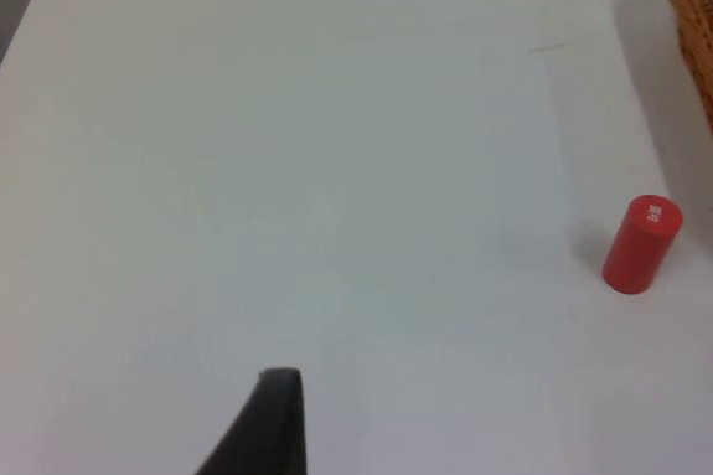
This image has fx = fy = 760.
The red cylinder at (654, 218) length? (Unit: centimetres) 6.5 cm.
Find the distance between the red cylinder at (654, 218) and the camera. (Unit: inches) 16.7 in.
